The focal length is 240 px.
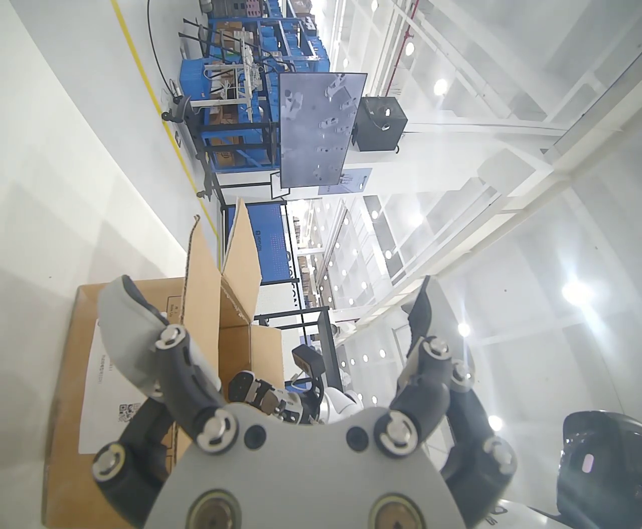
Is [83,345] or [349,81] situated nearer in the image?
[83,345]

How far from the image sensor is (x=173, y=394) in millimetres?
71

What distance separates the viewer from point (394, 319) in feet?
18.90

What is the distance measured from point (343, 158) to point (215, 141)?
5.221ft

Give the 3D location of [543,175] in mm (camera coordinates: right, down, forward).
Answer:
(3635, -1434, 3443)

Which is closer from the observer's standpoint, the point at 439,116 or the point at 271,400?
the point at 271,400

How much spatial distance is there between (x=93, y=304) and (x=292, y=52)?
4.83 meters

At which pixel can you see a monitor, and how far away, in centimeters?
(318, 127), 263.9 centimeters

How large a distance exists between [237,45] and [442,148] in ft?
11.13

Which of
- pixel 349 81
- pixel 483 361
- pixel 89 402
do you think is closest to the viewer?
pixel 89 402

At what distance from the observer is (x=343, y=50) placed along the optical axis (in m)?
4.84

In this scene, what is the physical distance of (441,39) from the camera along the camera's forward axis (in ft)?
12.21

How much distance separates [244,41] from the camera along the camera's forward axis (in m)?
3.28

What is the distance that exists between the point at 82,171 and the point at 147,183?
175.7 cm

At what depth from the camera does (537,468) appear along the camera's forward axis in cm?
339.0

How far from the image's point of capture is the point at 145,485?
6.1 centimetres

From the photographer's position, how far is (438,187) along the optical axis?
415.5 cm

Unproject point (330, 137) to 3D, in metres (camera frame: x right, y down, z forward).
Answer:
(0.273, -1.541, 2.774)
